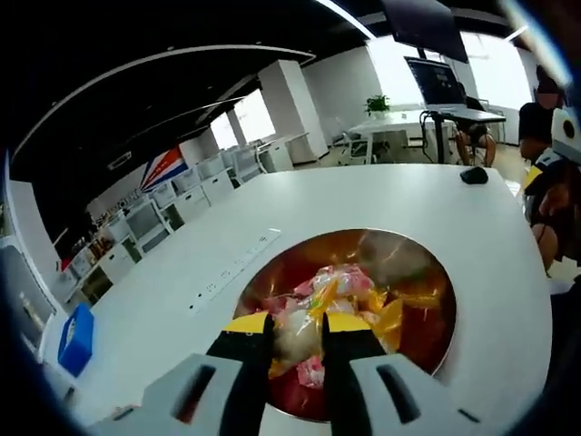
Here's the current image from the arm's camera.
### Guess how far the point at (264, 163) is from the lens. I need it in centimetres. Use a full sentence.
The depth of the point at (264, 163) is 274.6 centimetres.

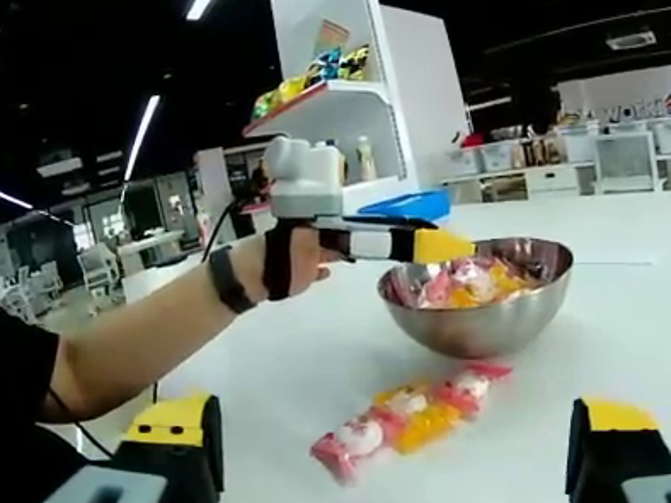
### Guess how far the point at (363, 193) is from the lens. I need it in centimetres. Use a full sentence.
The depth of the point at (363, 193) is 121.9 centimetres.

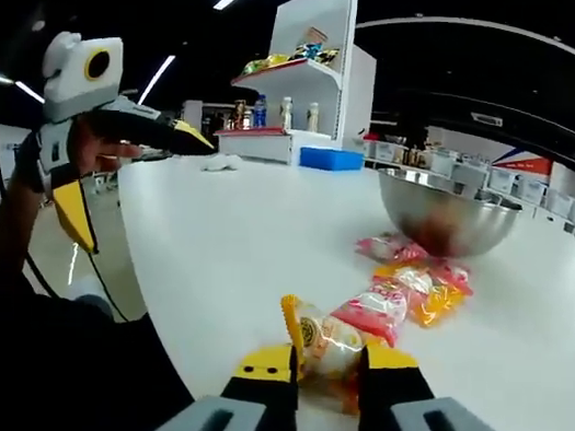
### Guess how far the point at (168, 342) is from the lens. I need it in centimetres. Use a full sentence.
The depth of the point at (168, 342) is 11.5 centimetres.

